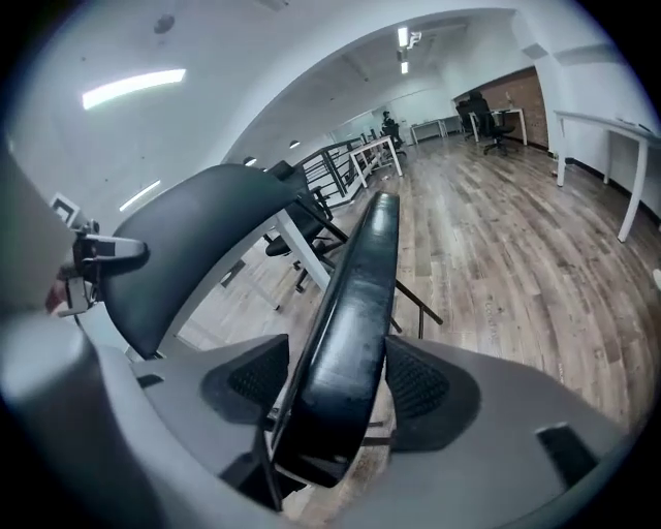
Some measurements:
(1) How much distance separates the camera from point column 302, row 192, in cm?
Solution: about 148.9 cm
